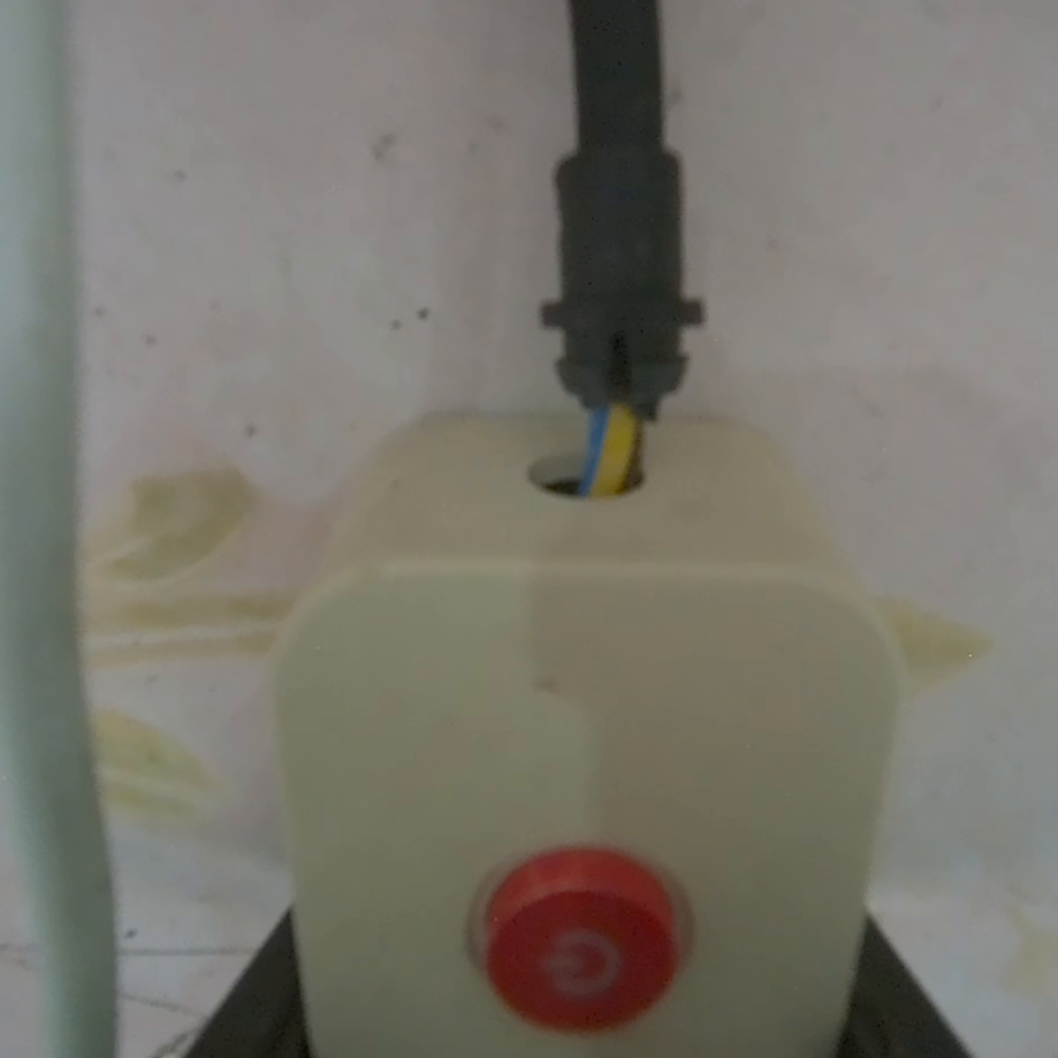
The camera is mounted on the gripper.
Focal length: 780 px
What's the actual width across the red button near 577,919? 1.6 centimeters
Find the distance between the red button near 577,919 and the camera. 6.4 centimeters
